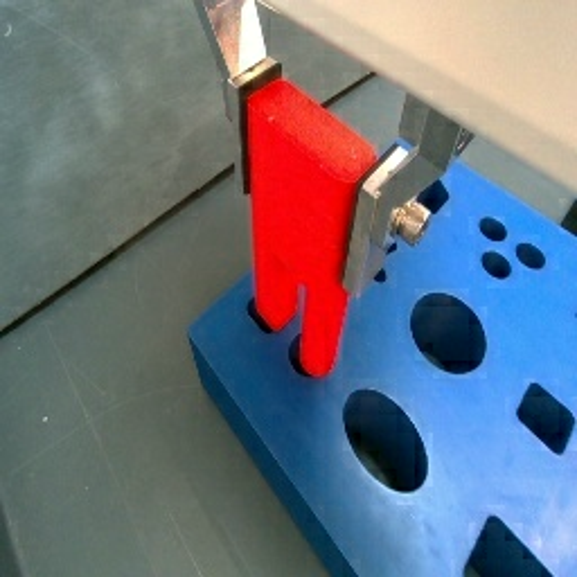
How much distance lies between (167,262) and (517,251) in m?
0.268

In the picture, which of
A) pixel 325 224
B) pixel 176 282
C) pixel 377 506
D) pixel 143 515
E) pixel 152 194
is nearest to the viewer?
pixel 325 224

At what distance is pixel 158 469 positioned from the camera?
0.219 meters

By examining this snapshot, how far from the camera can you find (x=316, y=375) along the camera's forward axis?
18.7 centimetres

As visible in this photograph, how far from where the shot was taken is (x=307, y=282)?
150 mm

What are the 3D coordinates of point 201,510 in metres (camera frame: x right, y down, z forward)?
(-0.047, 0.097, 0.208)

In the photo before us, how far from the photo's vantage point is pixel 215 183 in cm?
35.2

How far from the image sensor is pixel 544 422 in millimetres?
194

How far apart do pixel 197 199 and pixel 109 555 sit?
0.230 meters

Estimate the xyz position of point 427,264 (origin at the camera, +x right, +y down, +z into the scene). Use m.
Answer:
(0.096, -0.013, 0.232)

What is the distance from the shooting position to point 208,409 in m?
0.238

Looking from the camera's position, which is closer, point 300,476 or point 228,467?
point 300,476

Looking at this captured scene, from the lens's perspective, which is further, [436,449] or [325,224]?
[436,449]

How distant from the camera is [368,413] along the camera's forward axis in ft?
0.669

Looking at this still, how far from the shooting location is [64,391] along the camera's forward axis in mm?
245

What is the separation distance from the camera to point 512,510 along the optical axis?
0.160 meters

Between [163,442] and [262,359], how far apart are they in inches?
3.34

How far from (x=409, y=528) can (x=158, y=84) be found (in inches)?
12.46

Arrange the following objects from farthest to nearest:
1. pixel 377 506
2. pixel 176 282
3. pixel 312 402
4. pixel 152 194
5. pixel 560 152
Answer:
pixel 152 194 → pixel 176 282 → pixel 312 402 → pixel 377 506 → pixel 560 152

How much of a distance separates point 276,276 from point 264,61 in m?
0.072

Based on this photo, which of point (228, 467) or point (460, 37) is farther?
point (228, 467)

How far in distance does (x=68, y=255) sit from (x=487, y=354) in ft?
1.001

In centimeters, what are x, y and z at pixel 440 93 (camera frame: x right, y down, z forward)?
(3.2, -3.0, 7.0)
